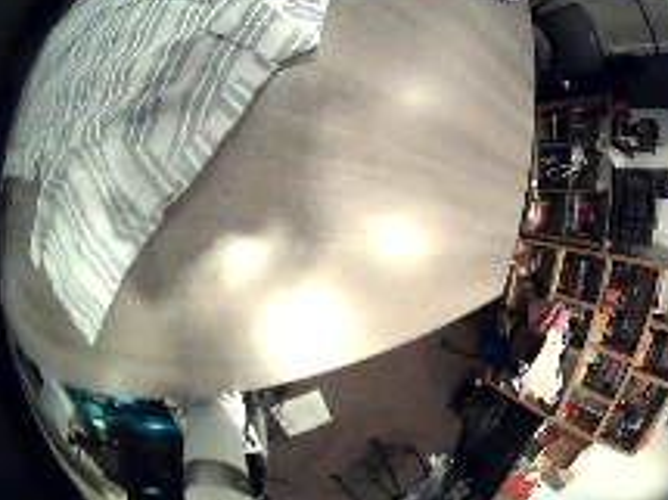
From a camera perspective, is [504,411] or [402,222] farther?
[504,411]

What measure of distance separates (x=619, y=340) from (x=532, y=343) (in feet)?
3.232

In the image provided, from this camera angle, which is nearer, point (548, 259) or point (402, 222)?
point (402, 222)

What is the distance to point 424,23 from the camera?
0.757 feet

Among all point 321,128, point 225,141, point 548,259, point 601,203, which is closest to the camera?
point 225,141

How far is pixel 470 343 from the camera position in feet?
5.176

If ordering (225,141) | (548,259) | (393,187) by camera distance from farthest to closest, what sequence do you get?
(548,259) → (393,187) → (225,141)

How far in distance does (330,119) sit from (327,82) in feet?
0.143

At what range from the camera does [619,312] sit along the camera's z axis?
80.1 cm

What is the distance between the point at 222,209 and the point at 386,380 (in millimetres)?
1469

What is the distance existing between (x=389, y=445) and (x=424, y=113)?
7.000 feet

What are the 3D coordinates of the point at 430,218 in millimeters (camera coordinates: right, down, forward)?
(131, -43, 301)

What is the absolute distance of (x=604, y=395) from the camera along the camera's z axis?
2.374ft

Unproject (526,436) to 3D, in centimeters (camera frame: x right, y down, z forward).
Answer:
(146.1, 170.3, 120.8)

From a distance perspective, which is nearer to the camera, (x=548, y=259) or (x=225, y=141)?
(x=225, y=141)

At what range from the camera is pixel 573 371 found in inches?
44.23

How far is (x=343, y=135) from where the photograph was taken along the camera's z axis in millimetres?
244

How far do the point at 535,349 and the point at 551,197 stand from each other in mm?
1314

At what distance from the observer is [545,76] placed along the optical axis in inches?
33.35

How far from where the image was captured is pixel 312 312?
0.277 meters

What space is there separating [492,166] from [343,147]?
0.269 meters

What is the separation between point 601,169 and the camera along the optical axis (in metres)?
0.938

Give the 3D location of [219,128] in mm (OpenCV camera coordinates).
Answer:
(-112, -105, 198)
